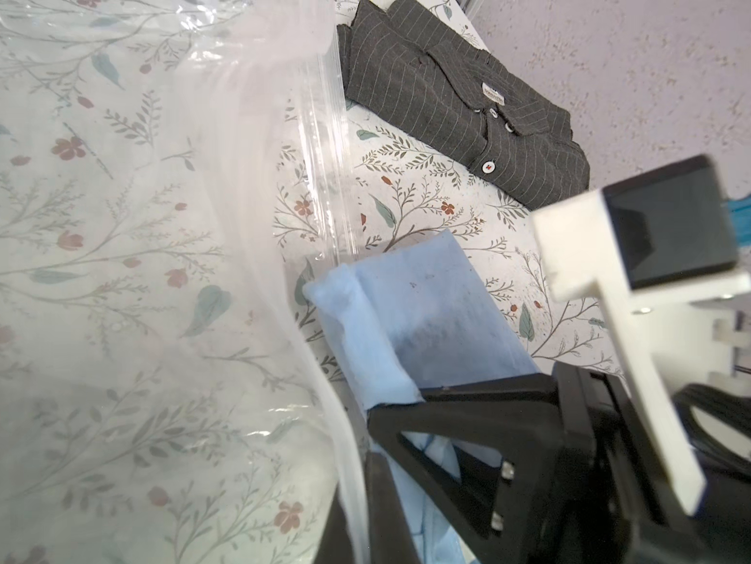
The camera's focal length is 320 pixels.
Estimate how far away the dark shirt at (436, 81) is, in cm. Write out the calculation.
Actual size ≈ 31.0 cm
Edges: (344, 26), (588, 174)
Size in pixels = sqrt((588 - 344)^2 + (174 - 26)^2) = 285 px
Distance = focal length * actual size / size in pixels = 320 * 31.0 / 285 = 34.8 cm
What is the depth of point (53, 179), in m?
0.181
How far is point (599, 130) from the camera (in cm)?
44.2
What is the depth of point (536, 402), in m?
0.118
